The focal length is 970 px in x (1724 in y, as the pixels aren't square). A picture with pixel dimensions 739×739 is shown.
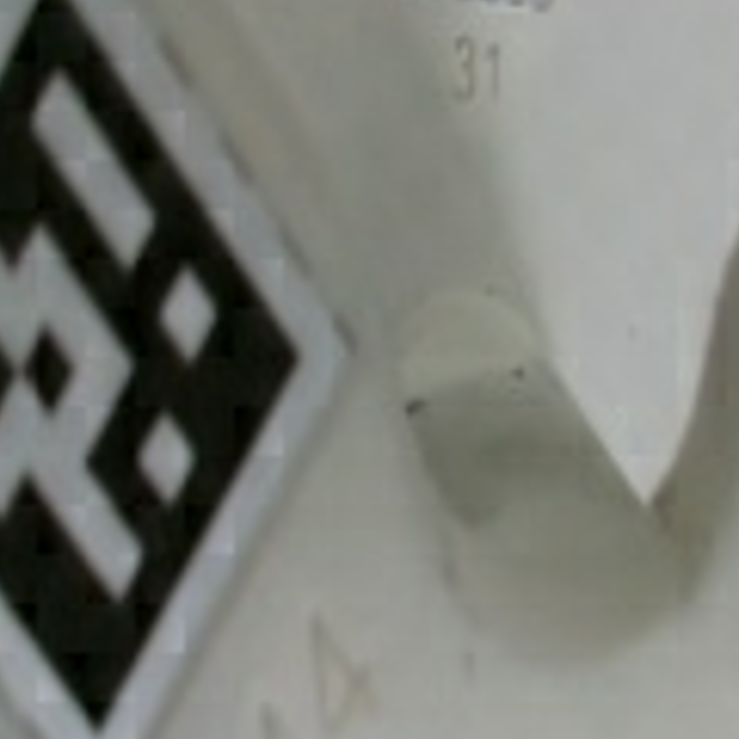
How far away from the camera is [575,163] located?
0.174 m

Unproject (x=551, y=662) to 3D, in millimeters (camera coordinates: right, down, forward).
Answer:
(12, 11, 65)

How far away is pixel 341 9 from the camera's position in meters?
0.172

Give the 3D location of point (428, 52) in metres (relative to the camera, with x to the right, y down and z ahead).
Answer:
(0.010, -0.032, 0.173)

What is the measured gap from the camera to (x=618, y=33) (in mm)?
172

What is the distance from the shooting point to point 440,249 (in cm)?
17.5

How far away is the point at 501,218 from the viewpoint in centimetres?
17.5

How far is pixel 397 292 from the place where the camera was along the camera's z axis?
0.575ft

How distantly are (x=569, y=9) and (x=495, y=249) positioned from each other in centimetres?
2.8

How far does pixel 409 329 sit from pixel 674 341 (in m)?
0.051

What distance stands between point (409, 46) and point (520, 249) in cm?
2.8

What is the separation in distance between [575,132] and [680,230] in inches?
0.88

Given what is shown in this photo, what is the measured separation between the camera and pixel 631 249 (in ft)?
0.574

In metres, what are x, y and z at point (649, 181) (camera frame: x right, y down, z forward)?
(0.051, -0.019, 0.174)

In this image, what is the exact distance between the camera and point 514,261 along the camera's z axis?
175 mm

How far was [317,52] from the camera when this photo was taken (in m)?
0.172

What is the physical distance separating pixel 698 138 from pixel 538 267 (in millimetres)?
32
